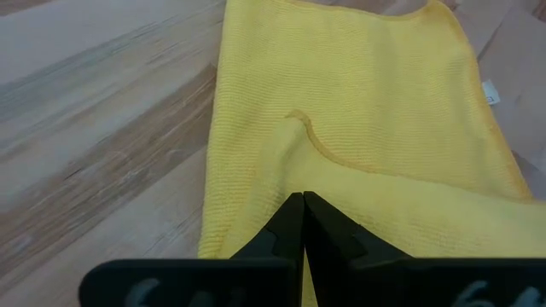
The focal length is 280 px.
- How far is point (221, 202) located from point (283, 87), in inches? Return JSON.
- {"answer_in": 3.1}
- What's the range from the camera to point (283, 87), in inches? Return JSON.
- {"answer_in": 6.5}
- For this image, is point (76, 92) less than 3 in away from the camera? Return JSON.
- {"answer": false}
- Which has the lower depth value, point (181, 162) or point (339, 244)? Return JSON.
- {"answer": "point (339, 244)"}
